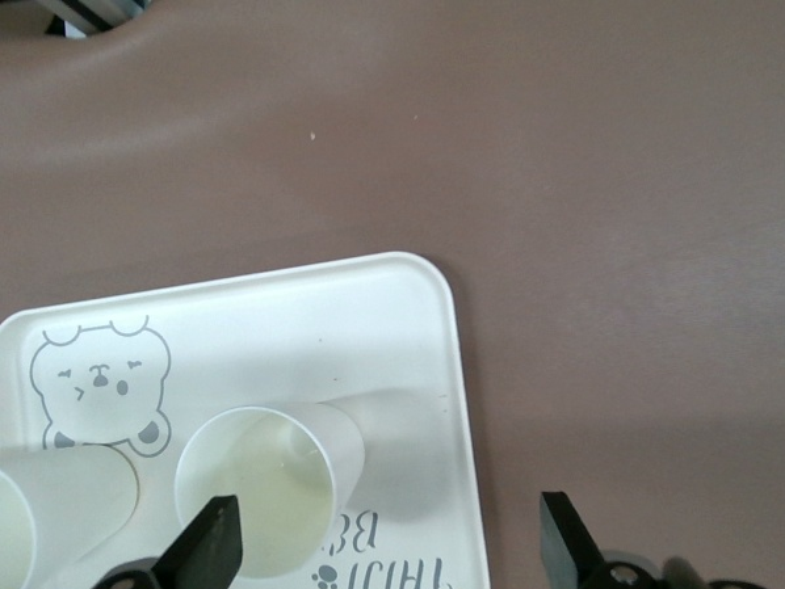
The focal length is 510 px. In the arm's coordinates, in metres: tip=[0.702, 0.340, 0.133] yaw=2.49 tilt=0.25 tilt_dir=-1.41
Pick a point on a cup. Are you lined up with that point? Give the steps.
Cup: pixel (66, 497)
Spot straight below the gripper: (443, 431)
Error right in the picture ≈ -0.191 m
Error up in the picture ≈ -0.027 m
Picture right, in the arm's axes = (cos(yaw), sin(yaw)) = (cos(2.49), sin(2.49)) = (-0.795, 0.606)
Picture up, in the arm's axes = (-sin(yaw), cos(yaw)) = (-0.606, -0.795)
Move = error right * picture right + error up * picture up = -0.191 * (-0.795, 0.606) + (-0.027) * (-0.606, -0.795) = (0.168, -0.094) m
Target = tip + move = (0.702, 0.340) + (0.168, -0.094) = (0.870, 0.246) m
Distance to move = sqrt(0.168^2 + (-0.094)^2) = 0.193 m
Lined up (within 0.02 m)? 0.193 >= 0.02, so no
